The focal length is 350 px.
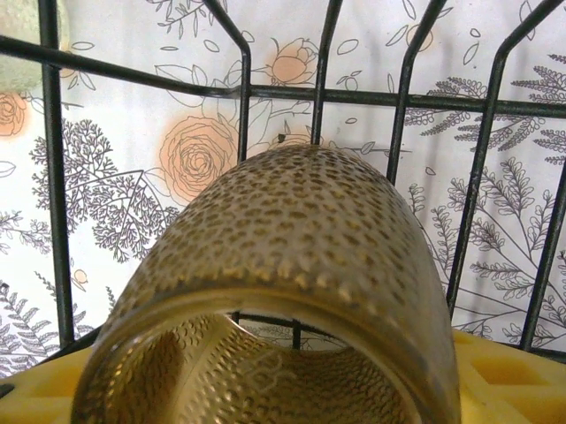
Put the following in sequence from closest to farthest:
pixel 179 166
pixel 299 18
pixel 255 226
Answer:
pixel 255 226, pixel 299 18, pixel 179 166

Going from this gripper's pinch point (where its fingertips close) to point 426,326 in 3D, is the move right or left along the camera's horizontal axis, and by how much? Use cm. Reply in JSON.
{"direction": "right", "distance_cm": 2.2}

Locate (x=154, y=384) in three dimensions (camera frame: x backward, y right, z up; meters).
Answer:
(-0.074, -0.028, -0.038)

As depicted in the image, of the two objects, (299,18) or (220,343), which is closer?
(220,343)

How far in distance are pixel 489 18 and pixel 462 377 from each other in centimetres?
11.9

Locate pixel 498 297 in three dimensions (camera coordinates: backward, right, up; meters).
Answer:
(-0.136, 0.085, -0.034)

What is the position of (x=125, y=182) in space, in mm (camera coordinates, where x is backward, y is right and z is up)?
(-160, -75, 14)

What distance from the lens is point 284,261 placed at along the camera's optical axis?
52mm

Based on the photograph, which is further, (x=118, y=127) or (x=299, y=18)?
(x=118, y=127)

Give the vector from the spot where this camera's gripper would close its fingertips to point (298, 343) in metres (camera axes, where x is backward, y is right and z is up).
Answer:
(-0.040, 0.004, -0.015)

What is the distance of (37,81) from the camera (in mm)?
159

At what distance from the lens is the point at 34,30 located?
15.5 cm

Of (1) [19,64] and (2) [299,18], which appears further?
(1) [19,64]

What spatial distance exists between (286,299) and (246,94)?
0.340 feet

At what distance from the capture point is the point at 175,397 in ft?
0.286

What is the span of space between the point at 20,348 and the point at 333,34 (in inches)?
9.09

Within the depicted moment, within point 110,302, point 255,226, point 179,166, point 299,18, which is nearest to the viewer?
point 255,226

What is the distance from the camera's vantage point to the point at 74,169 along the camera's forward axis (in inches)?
6.46

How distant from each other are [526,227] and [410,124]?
0.192ft

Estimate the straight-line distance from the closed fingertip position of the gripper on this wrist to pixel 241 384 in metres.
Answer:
0.023

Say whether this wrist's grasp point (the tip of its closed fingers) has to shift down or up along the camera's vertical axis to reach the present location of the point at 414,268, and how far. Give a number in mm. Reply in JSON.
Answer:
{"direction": "up", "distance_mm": 25}

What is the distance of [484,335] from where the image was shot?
0.459 feet

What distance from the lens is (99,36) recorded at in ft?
0.489

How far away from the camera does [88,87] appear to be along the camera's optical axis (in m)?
0.155

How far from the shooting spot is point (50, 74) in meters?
0.086

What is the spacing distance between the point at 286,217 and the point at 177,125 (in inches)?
4.24

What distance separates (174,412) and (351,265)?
6.6 cm
